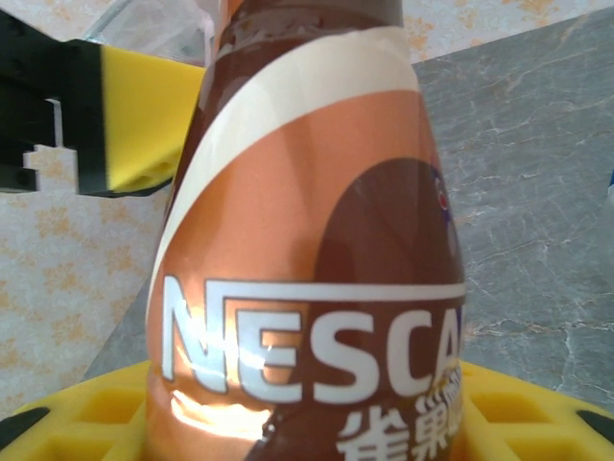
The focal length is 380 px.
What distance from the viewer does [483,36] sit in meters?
0.438

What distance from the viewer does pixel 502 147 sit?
1.090 ft

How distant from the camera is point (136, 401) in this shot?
6.5 cm

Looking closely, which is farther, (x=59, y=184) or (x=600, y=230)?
(x=59, y=184)

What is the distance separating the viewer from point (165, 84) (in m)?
0.141

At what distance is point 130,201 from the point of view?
26.99 inches

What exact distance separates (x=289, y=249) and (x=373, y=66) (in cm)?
3.2

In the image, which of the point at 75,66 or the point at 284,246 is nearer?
the point at 284,246

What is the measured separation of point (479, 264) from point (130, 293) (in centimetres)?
63.3

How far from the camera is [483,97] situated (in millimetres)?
385

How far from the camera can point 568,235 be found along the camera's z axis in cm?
25.5

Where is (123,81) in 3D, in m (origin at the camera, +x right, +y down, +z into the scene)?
(-0.073, -0.057, 0.145)

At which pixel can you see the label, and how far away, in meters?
[307,240], 0.052 meters

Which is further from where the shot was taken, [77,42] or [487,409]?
[77,42]

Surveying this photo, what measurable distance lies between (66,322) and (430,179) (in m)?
0.739

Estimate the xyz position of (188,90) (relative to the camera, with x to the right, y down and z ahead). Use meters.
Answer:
(-0.045, -0.051, 0.139)

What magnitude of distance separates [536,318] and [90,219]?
2.193ft

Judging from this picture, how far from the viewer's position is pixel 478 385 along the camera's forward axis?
7.1 centimetres
